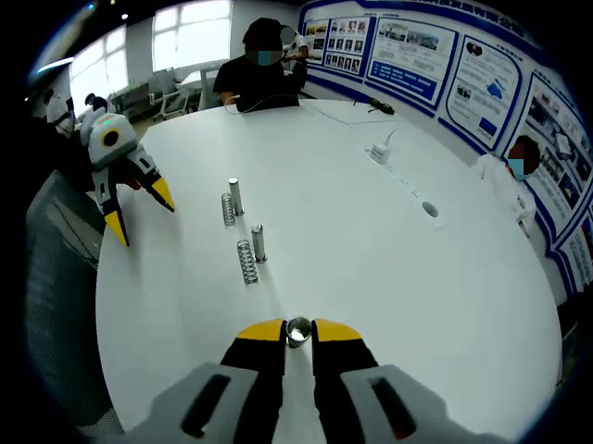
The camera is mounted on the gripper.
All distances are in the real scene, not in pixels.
Estimate the distance that separates the spot at pixel (181, 226) and the spot at pixel (410, 227).
Answer: I get 0.355 metres.
how far away is the spot at pixel (372, 326) from the camera in this shot
Answer: It's about 0.185 metres away.
Which of these two is further from the camera: the spot at pixel (154, 102), the spot at pixel (410, 260)?
Answer: The spot at pixel (154, 102) is further.
